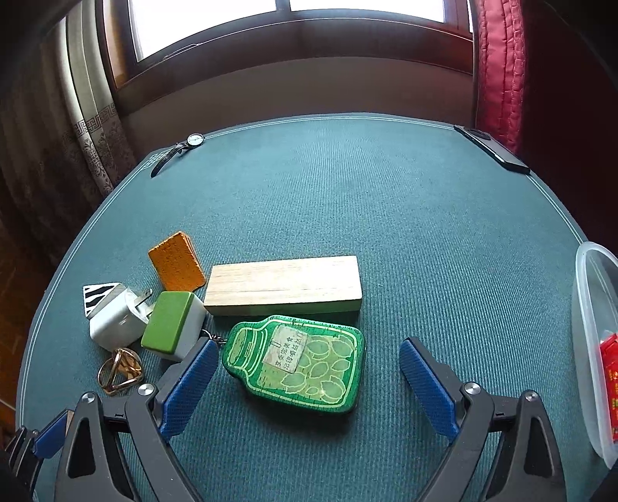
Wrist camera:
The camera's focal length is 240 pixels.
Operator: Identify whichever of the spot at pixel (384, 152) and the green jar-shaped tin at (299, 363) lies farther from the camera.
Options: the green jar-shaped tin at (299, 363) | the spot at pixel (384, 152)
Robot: the spot at pixel (384, 152)
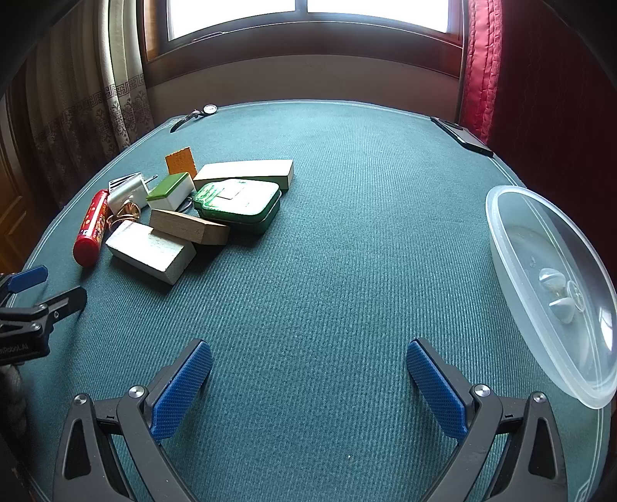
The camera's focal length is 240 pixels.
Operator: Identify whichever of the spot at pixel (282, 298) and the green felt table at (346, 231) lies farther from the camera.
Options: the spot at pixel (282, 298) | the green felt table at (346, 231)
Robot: the green felt table at (346, 231)
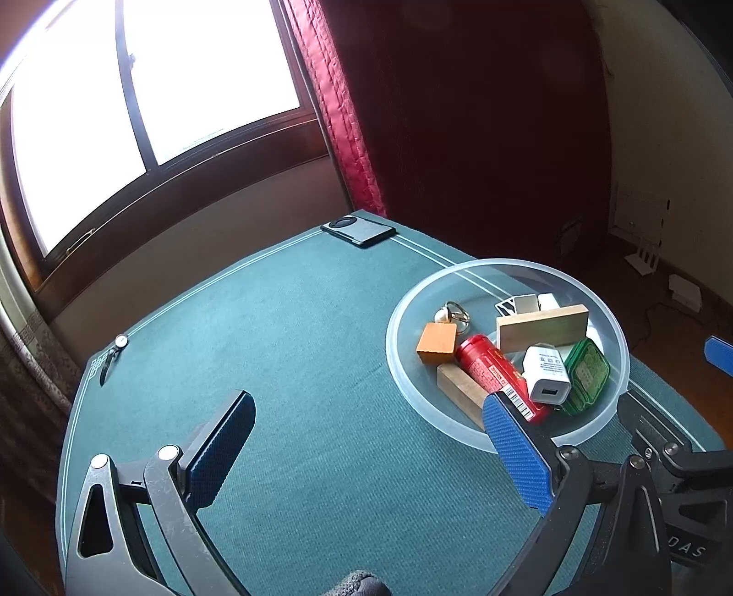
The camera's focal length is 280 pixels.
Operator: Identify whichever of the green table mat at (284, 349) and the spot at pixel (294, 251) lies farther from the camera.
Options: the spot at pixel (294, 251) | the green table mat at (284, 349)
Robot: the spot at pixel (294, 251)
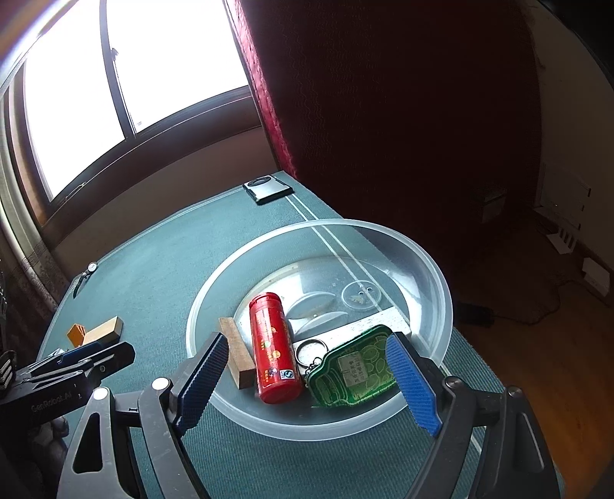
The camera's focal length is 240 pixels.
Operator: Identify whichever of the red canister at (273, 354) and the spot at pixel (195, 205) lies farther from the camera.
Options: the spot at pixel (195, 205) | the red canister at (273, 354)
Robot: the spot at pixel (195, 205)
